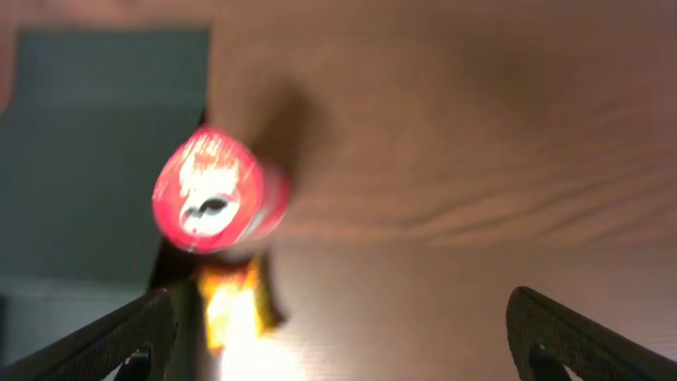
Query: what sideways move puts the gripper in line with the red chip can @ 222,191, in cm? Return JSON. Positive means right.
Result: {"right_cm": -7.6}
Query: Give me the depth of the red chip can @ 222,191. I need it in cm. Return JSON.
Result: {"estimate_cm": 22.8}
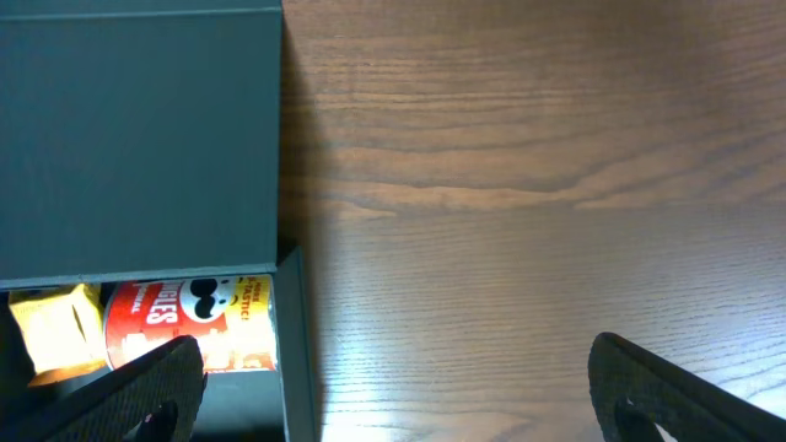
Query: what sideways move puts the gripper in line with the red chip can @ 214,308, in cm? Return JSON. Positive means right.
Result: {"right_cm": -10.4}
Query: Give me the depth of the red chip can @ 214,308. I need it in cm. Return JSON.
Result: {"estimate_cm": 23.4}
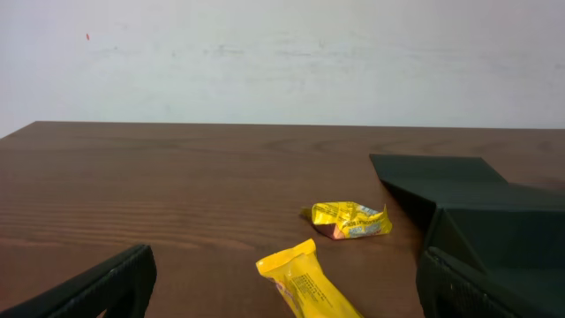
Query: what sideways move puts the gripper in line with the yellow packet @ 344,220, in cm? Return JSON. Positive means right.
Result: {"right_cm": 7.0}
Query: Give me the depth of the yellow packet @ 344,220. I need it in cm. Return JSON.
Result: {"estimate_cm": 33.1}
